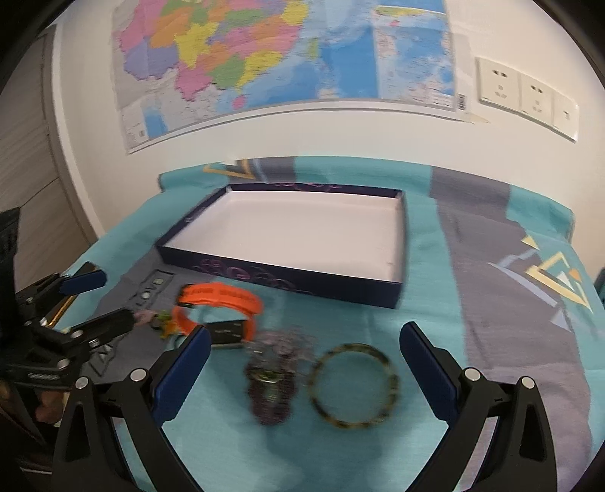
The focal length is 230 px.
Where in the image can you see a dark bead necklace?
[272, 374]

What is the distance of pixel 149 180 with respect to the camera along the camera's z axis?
0.614 metres

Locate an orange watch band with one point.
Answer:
(219, 299)

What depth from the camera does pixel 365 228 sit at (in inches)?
11.11

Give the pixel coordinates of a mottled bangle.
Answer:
[353,386]

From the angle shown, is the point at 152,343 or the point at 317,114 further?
the point at 317,114

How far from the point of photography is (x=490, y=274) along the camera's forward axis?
7.59 inches

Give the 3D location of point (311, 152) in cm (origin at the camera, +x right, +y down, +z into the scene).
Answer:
(1.5, -21.1, 41.3)

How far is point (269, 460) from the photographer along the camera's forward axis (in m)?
0.106

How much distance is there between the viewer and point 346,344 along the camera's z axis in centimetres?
15.6

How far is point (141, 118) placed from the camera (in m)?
0.463

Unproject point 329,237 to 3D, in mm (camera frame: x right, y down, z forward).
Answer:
(31, -29, 275)

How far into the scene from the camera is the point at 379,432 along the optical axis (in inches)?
4.43

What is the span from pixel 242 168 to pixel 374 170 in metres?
0.274

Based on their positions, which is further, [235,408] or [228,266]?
[228,266]

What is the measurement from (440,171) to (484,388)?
38.9 cm

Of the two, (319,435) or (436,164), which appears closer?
(319,435)

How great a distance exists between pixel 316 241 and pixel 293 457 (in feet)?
0.728

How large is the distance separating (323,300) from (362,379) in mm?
81

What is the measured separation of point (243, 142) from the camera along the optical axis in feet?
1.449
